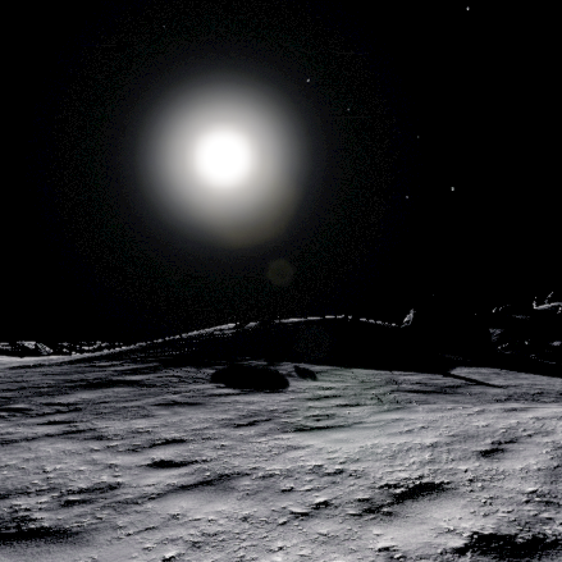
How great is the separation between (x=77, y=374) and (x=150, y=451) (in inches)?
396

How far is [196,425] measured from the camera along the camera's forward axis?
23.8ft

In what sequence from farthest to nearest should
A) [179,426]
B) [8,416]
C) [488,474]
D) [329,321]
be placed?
[329,321], [8,416], [179,426], [488,474]

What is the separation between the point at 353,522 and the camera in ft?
9.90

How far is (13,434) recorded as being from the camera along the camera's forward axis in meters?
7.34

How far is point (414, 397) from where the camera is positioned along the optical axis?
885cm

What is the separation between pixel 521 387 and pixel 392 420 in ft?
18.4

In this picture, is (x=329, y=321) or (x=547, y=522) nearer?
(x=547, y=522)

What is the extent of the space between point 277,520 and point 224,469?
1731 millimetres

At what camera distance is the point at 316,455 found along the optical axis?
16.2ft

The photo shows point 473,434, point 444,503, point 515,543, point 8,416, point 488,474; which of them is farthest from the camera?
point 8,416

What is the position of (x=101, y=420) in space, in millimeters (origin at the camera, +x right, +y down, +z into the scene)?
(-3548, 2834, 8097)

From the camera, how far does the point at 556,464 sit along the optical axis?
12.3ft

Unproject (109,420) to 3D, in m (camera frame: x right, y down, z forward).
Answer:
(-3.38, 2.82, 8.06)

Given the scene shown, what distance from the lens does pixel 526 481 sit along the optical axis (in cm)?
340

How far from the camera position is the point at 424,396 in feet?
29.4

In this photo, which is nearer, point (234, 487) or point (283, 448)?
point (234, 487)

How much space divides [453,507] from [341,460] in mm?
1690

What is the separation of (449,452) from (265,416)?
396 cm

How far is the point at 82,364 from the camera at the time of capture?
58.0ft

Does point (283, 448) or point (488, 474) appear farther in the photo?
point (283, 448)

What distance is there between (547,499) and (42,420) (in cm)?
882

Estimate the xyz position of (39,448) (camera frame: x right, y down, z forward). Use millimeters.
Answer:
(-3745, 2652, 6333)
